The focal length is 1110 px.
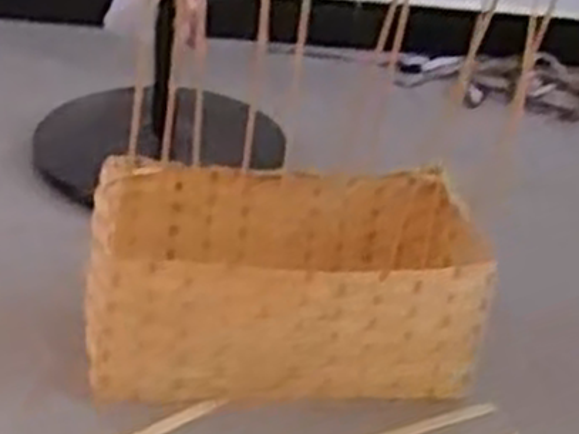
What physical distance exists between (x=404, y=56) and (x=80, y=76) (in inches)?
24.11

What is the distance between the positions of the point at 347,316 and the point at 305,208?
197 mm

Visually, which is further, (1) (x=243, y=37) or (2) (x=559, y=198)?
(1) (x=243, y=37)

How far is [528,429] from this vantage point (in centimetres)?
123.7

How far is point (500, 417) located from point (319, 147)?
0.936 m

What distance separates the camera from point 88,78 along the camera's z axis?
67.82 inches

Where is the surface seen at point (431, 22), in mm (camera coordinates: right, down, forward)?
(257, -351, 2035)

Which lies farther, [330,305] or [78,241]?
[78,241]

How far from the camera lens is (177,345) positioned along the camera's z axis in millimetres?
1167

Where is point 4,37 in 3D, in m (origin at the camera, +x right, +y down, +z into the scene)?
(-0.471, -0.296, 1.861)

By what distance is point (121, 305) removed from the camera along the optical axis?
112.8cm

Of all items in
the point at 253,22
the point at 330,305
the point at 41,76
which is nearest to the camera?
the point at 330,305

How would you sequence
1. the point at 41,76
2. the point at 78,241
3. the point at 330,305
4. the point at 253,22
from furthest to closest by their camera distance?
the point at 253,22, the point at 41,76, the point at 78,241, the point at 330,305

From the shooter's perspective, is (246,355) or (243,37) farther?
(243,37)

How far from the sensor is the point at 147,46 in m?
1.661

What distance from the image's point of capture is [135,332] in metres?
1.153

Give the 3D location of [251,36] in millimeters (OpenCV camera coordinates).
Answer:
(-69, -322, 2009)

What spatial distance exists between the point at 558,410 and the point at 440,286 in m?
0.223

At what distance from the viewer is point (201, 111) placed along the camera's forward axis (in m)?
1.699

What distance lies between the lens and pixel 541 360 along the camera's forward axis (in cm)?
135.1

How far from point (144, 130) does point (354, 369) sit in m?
0.667

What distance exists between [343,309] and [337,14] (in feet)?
3.062

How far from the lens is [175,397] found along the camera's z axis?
47.12 inches
